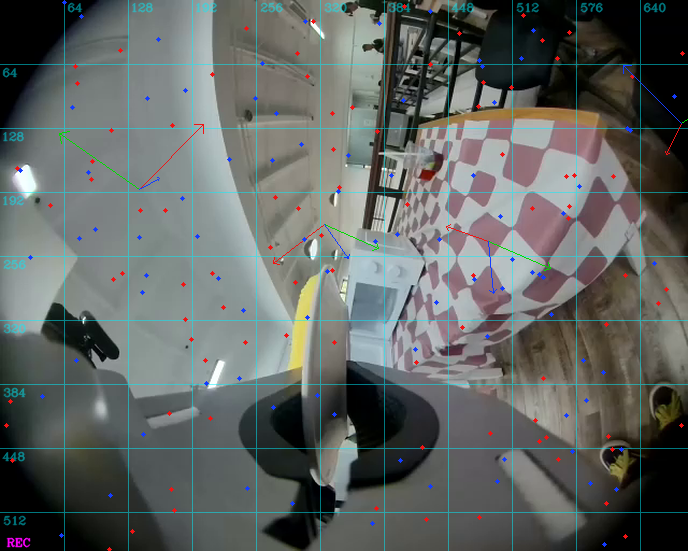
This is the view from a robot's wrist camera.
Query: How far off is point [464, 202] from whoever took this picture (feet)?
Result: 1
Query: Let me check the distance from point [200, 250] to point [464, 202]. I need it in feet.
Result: 9
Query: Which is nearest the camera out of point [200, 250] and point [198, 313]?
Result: point [200, 250]
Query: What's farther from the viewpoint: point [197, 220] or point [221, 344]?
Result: point [221, 344]
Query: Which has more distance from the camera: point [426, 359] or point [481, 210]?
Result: point [426, 359]
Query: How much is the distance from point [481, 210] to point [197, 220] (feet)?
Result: 8
